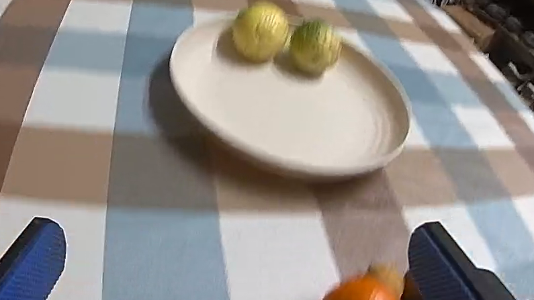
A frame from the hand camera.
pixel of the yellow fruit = [259, 31]
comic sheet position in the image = can't see any comic sheet
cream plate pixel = [301, 119]
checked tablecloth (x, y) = [113, 112]
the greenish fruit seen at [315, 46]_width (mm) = 47
